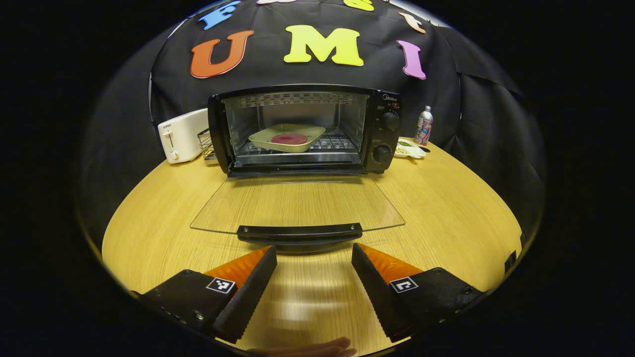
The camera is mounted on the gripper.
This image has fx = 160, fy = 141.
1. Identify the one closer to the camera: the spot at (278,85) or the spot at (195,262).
the spot at (195,262)
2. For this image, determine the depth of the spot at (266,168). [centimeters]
28.4 centimeters
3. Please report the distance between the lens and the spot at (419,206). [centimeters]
23.0 centimeters
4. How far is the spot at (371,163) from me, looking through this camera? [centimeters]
28.3 centimeters
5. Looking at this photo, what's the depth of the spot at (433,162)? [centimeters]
37.3 centimeters
